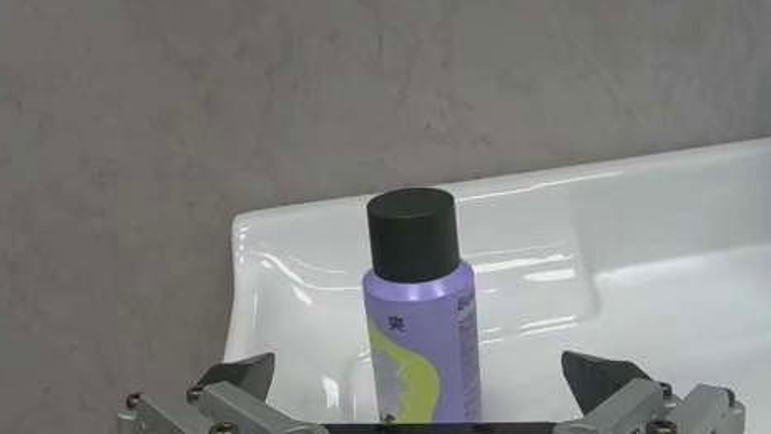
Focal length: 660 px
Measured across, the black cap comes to 3.1 cm.
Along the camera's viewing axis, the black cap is 23.3 cm out.
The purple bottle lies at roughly 23.9 cm from the camera.
